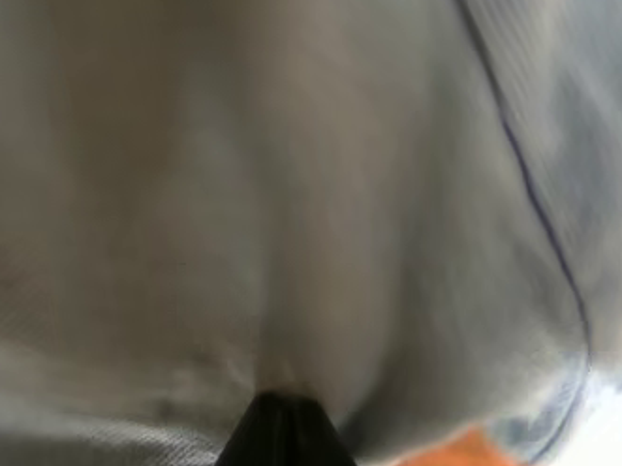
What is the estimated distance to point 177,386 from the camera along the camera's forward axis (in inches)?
3.99

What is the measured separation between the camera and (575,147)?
0.309 ft

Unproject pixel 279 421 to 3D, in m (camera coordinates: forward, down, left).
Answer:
(0.085, 0.026, 0.005)

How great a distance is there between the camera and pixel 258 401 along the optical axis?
91 mm

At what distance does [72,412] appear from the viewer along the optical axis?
0.101 metres

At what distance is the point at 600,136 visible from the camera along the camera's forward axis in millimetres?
94

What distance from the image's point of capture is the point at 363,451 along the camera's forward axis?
0.353 feet

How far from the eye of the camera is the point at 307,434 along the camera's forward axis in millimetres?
79

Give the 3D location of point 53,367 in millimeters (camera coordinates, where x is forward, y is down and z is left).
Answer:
(99, 22, 42)

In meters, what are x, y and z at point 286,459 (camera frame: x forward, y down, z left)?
(0.077, 0.028, 0.003)

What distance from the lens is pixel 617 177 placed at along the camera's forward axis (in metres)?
0.096

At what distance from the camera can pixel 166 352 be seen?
10.0 cm
